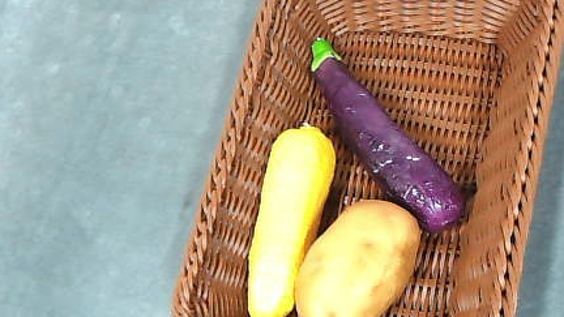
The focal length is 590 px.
Compared to 2cm, is the purple eggplant wider? -> Yes.
Compare the depth of the purple eggplant and the brown wicker basket; which is closer to the camera? -> The purple eggplant.
Please estimate how far the purple eggplant at (413,179) lies from the yellow corn cob at (302,158). -> 7.1cm.
Camera-to-yellow corn cob range? -> 36.9cm.
